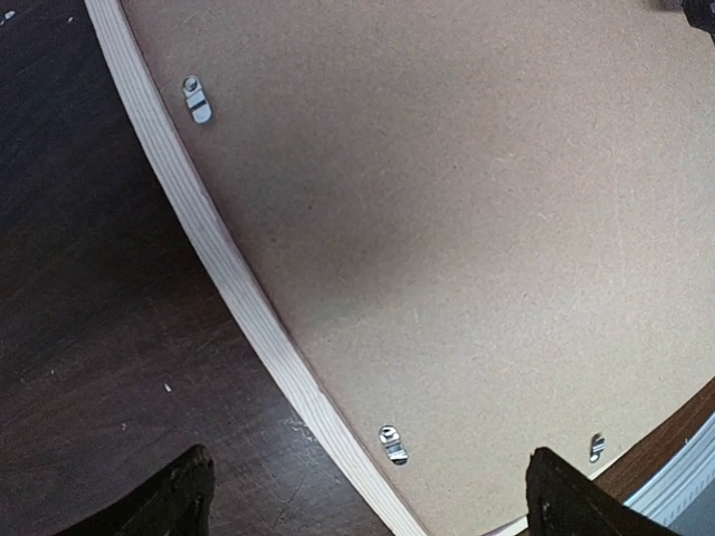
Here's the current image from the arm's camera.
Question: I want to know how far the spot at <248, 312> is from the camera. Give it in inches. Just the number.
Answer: 5.7

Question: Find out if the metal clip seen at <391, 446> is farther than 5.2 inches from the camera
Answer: yes

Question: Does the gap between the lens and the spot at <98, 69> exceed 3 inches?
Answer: yes

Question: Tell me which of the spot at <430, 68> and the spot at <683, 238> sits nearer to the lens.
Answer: spot at <430, 68>

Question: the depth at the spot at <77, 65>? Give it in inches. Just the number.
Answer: 5.0

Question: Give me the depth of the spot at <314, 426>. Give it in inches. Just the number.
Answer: 6.2

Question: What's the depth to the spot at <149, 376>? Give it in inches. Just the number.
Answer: 6.2

